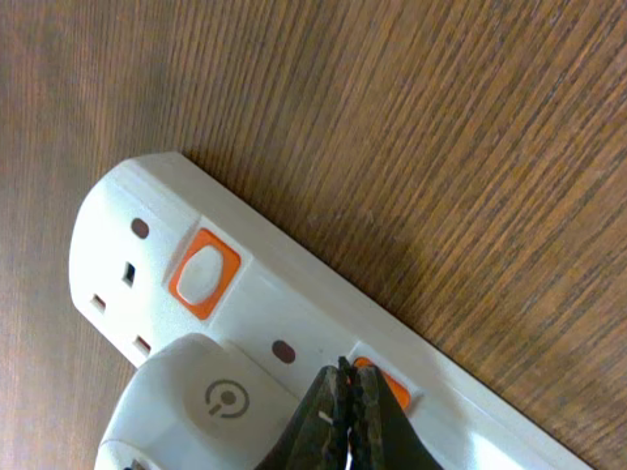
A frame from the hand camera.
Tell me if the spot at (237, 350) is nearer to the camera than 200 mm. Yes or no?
Yes.

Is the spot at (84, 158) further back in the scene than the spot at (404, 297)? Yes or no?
Yes.

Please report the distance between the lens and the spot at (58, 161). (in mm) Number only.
185

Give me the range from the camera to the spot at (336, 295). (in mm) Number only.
109

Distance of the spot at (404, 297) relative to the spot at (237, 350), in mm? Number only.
46

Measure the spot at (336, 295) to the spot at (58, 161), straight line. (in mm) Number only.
144

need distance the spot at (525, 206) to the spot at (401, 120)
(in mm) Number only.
35

